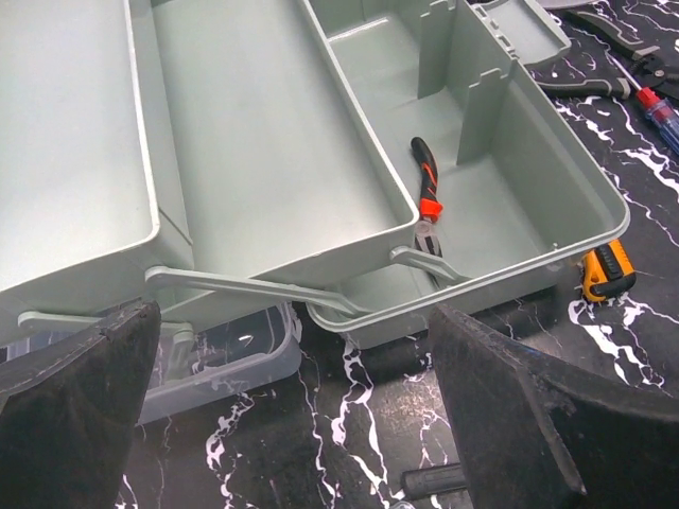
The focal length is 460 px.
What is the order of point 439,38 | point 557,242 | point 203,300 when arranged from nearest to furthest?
point 203,300 < point 557,242 < point 439,38

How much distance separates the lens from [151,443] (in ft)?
1.262

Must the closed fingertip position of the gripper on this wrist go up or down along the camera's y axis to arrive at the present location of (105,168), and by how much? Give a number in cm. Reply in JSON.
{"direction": "up", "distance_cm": 7.4}

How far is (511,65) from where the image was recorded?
37.6 cm

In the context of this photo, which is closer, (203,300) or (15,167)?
(203,300)

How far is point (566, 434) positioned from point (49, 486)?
9.3cm

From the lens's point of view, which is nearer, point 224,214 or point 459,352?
point 459,352

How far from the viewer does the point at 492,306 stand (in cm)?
39.9

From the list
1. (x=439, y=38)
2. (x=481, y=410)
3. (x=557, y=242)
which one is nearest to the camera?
(x=481, y=410)

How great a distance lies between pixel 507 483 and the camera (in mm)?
98

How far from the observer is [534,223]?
412 millimetres

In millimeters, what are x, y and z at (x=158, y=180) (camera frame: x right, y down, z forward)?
(-90, -37, 222)

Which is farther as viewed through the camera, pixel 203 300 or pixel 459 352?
pixel 203 300

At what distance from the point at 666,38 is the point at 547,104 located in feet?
0.872

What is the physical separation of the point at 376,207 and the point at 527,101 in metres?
0.167

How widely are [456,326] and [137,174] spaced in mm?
223

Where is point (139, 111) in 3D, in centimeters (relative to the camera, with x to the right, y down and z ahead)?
(-10.7, -7.6, 23.7)

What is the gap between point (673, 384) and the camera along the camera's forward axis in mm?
353

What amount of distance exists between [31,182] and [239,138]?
0.498 feet

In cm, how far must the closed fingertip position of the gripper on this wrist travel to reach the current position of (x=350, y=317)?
16.4

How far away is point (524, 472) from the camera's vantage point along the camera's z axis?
0.091 metres

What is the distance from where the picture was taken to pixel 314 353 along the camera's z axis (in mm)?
401

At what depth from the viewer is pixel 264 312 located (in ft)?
1.396

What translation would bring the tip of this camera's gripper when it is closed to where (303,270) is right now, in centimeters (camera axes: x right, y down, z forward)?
(-0.6, -1.0, 11.8)

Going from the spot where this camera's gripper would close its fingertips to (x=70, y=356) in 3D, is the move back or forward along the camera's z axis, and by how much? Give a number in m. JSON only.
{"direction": "back", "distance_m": 0.058}

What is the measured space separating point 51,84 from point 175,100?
0.323 ft

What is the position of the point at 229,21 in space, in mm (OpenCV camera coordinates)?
(-105, -222, 430)
